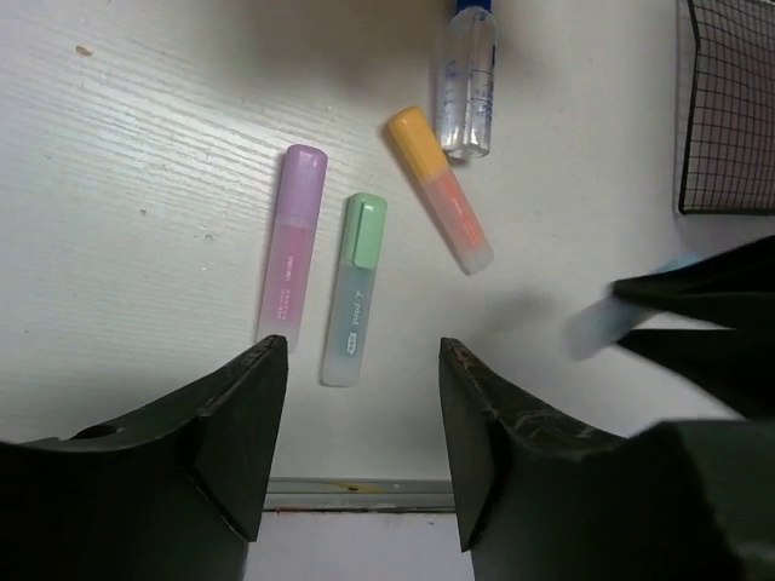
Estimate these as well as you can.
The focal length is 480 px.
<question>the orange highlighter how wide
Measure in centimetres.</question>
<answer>2.2</answer>
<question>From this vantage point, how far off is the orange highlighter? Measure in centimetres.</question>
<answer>29.2</answer>
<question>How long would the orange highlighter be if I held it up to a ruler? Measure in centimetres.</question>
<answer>11.7</answer>
